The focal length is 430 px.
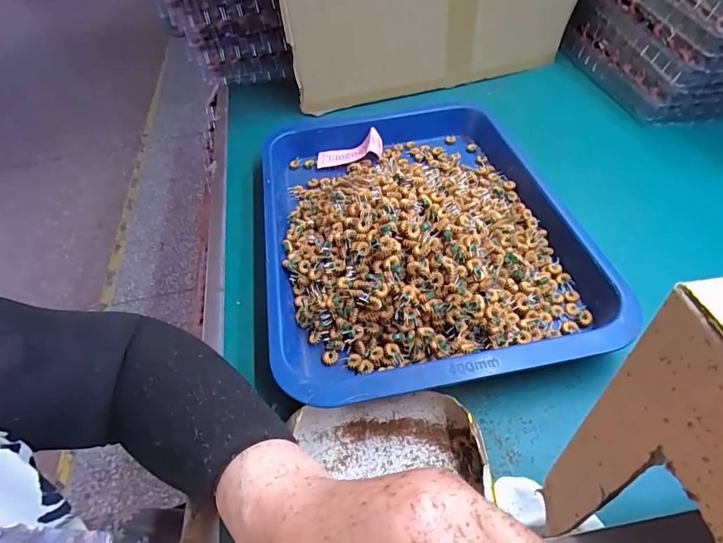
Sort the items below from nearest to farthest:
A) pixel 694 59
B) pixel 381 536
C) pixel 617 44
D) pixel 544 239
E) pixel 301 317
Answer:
pixel 381 536
pixel 301 317
pixel 544 239
pixel 694 59
pixel 617 44

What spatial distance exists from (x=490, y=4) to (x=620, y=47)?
0.198 m

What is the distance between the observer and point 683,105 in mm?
544

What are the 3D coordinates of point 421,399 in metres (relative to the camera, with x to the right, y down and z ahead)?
(0.046, 0.097, 0.325)

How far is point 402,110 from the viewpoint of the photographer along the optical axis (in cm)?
55.7

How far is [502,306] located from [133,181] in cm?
187.4

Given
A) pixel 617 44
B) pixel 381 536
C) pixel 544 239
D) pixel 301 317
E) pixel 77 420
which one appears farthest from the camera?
pixel 617 44

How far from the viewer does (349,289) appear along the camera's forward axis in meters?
0.352

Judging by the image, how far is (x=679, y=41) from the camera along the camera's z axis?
523 mm

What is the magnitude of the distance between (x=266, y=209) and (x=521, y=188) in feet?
0.912

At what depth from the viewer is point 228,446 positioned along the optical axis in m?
0.214

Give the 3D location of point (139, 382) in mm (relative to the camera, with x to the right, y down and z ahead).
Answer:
(-140, 70, 270)

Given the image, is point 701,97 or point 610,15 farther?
point 610,15

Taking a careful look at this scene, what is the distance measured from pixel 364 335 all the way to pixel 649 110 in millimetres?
497

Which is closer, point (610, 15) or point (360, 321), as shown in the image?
point (360, 321)

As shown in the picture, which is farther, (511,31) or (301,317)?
(511,31)

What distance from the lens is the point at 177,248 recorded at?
1.489 m

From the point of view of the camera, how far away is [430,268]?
34.3 cm

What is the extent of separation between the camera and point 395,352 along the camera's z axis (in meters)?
0.347

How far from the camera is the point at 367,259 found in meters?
0.357

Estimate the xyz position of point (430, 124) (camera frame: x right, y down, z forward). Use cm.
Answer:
(9.3, -19.8, 57.7)

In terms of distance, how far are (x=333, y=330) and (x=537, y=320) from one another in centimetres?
17.2

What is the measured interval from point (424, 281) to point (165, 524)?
295 millimetres
